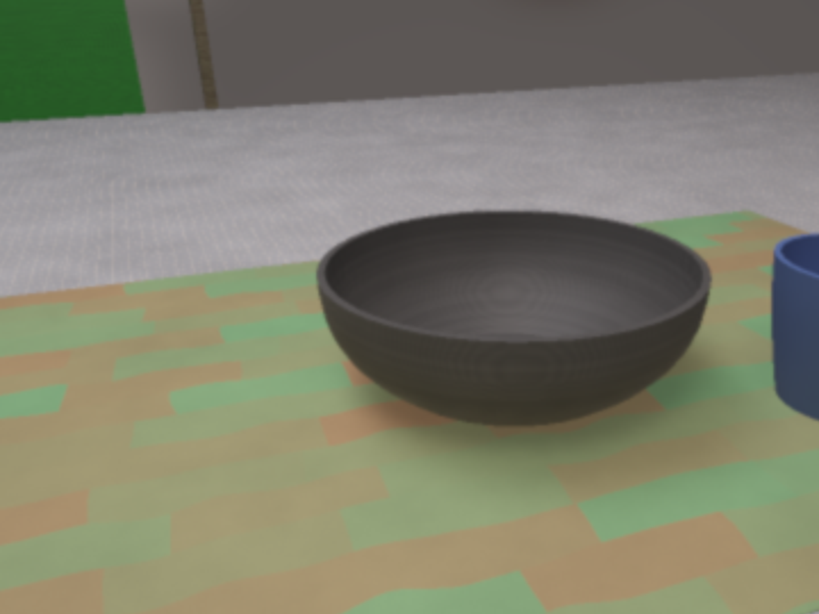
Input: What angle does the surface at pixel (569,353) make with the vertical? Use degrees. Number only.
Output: 2
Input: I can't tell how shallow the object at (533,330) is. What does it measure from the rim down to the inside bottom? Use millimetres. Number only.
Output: 52
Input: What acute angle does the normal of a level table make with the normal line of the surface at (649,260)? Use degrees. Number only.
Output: 81
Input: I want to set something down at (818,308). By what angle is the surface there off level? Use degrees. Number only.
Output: 83
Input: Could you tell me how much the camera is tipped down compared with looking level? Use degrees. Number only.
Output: 22
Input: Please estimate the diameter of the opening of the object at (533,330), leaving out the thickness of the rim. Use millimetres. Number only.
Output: 151
